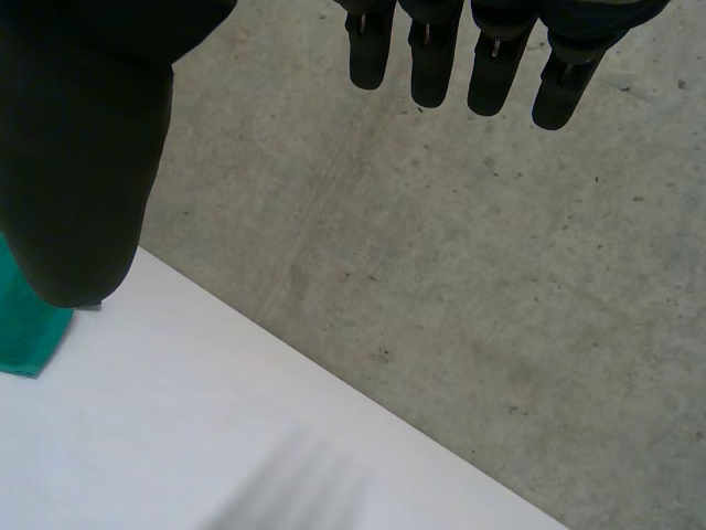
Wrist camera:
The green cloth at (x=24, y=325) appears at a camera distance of 41.5 cm.
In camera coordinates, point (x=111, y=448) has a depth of 34.8 cm.
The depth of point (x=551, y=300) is 61.2 cm.
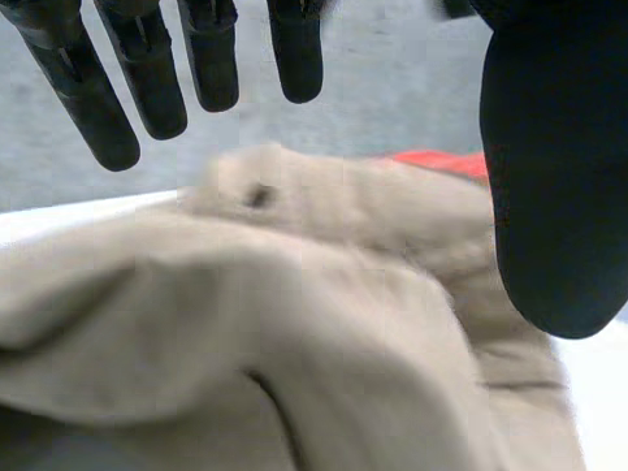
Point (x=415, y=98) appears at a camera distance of 105.1 cm.
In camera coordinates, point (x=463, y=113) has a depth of 115.4 cm.
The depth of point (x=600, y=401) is 27.8 cm.
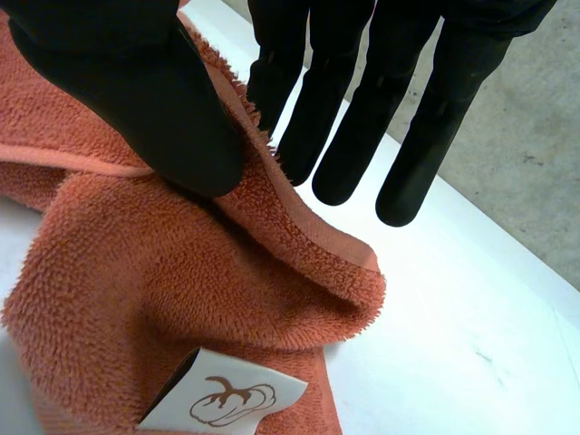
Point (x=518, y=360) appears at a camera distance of 30.0 cm.
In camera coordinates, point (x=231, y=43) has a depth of 49.7 cm.
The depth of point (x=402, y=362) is 22.3 cm.
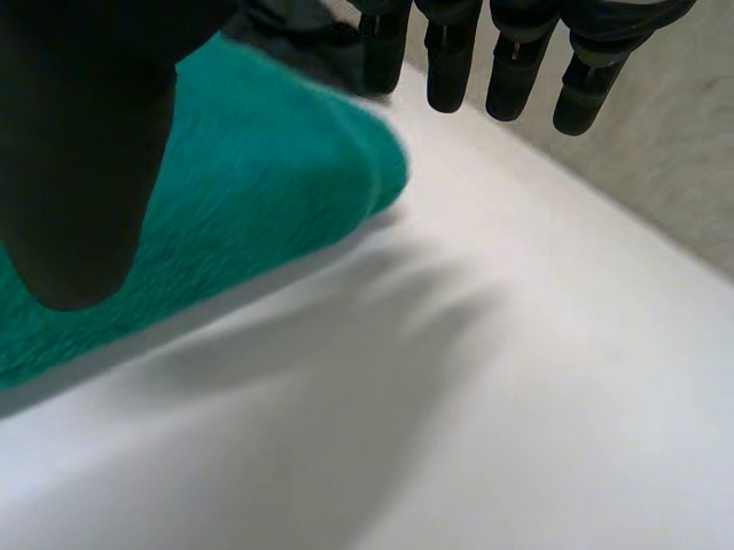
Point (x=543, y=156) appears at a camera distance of 59.2 cm.
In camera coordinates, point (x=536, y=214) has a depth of 38.5 cm.
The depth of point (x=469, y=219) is 31.7 cm.
